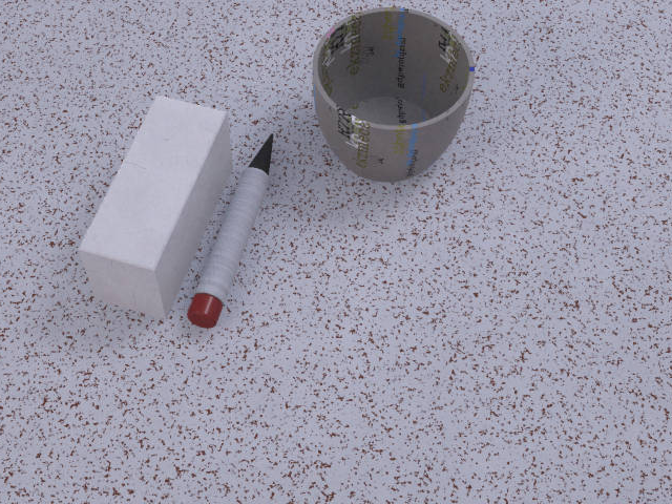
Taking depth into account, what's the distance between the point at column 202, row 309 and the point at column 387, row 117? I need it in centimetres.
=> 14.8
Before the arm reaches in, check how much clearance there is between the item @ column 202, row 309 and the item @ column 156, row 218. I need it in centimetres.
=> 0.7
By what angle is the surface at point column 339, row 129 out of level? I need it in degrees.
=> 88
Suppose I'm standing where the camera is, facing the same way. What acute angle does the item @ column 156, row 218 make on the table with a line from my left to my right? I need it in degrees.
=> 73
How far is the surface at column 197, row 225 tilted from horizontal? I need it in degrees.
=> 90
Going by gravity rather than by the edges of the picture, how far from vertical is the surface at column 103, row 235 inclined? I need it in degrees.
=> 90
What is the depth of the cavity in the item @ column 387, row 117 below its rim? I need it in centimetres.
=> 5.2
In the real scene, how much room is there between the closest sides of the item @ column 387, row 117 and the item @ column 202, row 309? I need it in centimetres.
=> 2.5
